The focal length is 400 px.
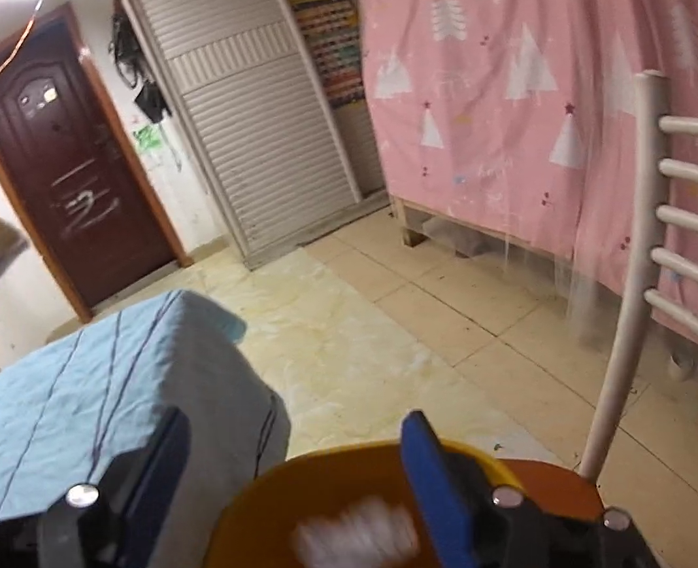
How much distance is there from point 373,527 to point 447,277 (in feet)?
4.459

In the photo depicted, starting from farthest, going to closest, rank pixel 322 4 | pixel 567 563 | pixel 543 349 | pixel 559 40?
pixel 322 4 > pixel 543 349 > pixel 559 40 > pixel 567 563

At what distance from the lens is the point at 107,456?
0.170 m

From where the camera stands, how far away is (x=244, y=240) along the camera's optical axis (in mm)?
2097

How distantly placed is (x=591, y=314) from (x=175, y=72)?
196.7cm

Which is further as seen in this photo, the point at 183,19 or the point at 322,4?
the point at 322,4

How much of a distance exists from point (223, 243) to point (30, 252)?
136.1 cm

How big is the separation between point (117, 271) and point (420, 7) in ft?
7.839

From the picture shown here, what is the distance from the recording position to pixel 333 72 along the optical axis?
202.4 cm

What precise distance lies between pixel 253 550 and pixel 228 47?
2.073 metres

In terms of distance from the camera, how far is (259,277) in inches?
81.51

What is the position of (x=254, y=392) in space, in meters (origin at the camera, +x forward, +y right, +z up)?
(0.346, -0.084, -0.097)

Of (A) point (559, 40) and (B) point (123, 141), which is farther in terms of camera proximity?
(B) point (123, 141)

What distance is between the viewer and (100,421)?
0.195 meters

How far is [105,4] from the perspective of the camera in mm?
1692

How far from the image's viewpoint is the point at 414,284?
5.260ft

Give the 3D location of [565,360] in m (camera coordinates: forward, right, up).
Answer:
(1.055, 0.649, -0.206)

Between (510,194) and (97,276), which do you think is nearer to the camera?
(510,194)

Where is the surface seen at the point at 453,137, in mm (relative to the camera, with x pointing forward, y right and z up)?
(1287, 367, 503)

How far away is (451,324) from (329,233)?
111.4cm

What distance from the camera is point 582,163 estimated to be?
88.5 centimetres

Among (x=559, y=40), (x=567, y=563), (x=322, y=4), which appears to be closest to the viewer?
(x=567, y=563)

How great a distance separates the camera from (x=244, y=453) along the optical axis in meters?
0.295
